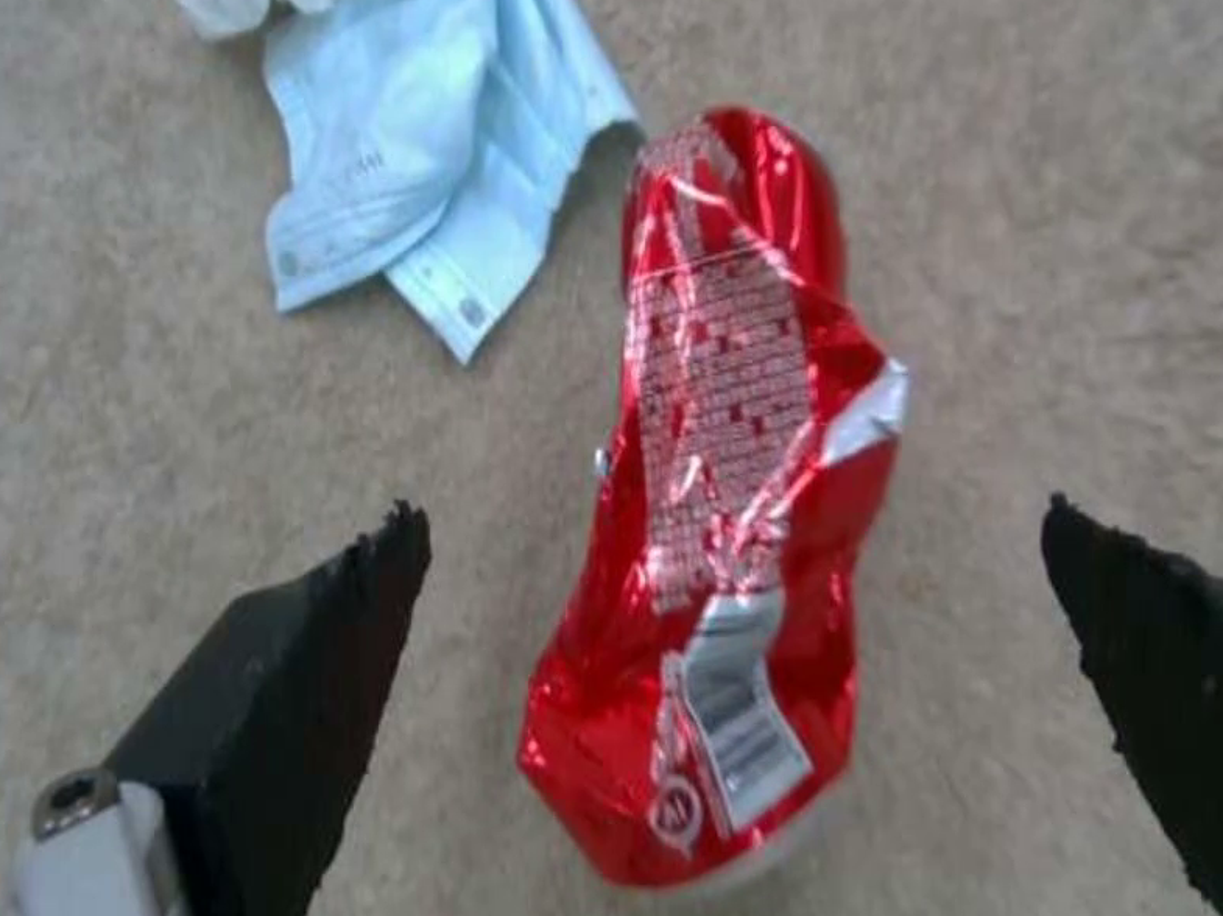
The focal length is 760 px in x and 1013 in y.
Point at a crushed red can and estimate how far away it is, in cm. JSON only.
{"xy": [726, 493], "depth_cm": 13.5}
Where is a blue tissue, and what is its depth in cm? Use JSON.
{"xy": [429, 179], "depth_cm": 21.1}
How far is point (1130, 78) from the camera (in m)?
0.207
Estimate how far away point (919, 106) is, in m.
0.213
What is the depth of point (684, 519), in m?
0.136
